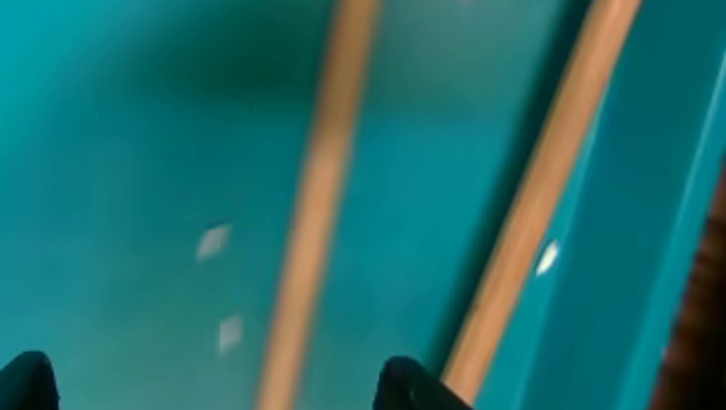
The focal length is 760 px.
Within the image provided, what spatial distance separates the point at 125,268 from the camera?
0.154 meters

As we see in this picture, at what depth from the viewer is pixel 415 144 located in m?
0.153

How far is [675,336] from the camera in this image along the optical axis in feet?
0.543

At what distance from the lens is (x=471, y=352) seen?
0.156 m

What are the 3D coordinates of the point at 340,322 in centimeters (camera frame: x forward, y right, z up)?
(15.9, -0.5, -2.3)

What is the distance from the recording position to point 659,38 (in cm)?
14.6

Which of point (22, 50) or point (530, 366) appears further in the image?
point (530, 366)

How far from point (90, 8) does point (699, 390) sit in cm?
14.2

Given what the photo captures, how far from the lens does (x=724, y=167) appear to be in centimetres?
15.9

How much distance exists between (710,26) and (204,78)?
0.295 feet

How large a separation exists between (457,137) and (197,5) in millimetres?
57

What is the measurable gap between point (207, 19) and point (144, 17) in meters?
0.013

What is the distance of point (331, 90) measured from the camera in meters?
0.150

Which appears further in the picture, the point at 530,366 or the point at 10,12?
the point at 530,366

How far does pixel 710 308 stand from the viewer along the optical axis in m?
0.165

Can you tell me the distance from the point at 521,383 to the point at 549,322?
14 millimetres

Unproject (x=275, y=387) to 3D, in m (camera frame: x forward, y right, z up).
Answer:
(0.162, -0.019, -0.038)

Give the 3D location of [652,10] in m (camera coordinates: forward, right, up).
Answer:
(0.146, 0.051, 0.036)

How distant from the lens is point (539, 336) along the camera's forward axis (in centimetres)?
16.3

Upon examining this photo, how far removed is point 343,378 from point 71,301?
0.059m
